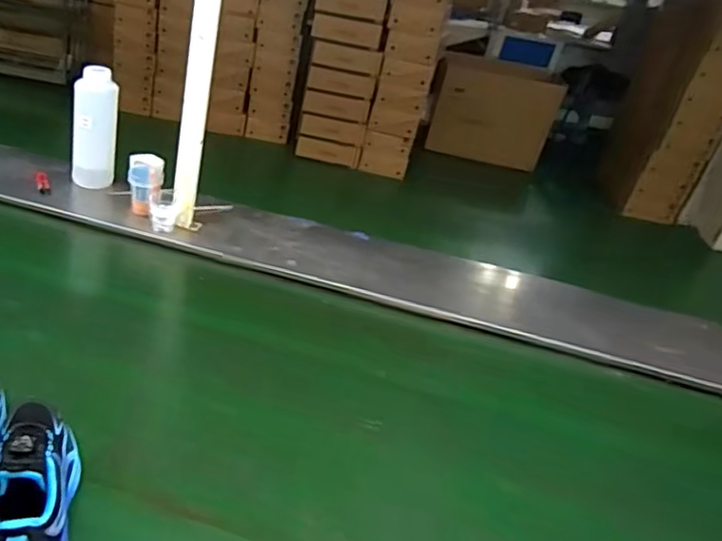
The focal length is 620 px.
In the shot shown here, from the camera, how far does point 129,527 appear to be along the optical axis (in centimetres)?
63.6

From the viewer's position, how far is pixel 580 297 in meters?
1.446

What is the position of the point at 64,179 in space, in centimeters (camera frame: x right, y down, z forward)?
(-66.1, -20.3, 126.9)

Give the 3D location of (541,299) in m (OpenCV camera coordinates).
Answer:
(0.366, 0.055, 1.466)

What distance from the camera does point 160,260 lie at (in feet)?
4.163

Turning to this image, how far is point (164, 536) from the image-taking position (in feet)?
2.085

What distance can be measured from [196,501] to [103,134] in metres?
0.868

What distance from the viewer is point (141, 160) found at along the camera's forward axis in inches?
48.41

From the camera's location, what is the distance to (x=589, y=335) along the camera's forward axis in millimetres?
1438

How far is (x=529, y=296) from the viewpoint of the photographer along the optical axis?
1.477 metres

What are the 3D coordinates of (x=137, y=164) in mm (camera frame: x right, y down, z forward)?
(-470, -223, 1221)

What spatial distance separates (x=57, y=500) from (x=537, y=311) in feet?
3.681

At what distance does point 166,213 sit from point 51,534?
0.721m

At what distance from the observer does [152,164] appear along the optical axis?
1217 millimetres

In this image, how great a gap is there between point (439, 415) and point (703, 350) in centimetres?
49.7

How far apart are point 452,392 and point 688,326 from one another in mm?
468

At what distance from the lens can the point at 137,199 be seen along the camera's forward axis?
120.1cm
